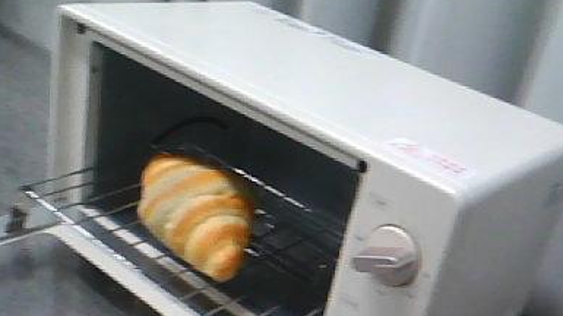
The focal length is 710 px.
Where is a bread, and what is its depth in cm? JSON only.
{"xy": [198, 207], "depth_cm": 49.6}
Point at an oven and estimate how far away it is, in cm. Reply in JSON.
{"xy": [408, 192], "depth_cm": 40.8}
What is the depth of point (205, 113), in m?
0.65
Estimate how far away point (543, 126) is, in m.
0.54
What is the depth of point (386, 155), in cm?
41.4
